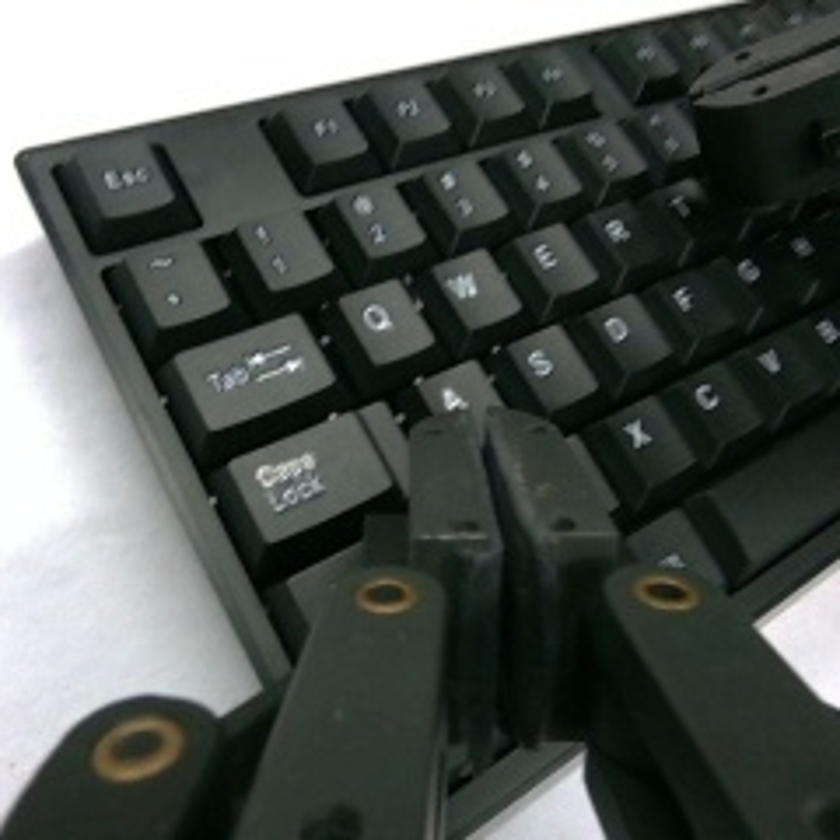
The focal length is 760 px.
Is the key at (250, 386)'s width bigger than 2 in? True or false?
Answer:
False
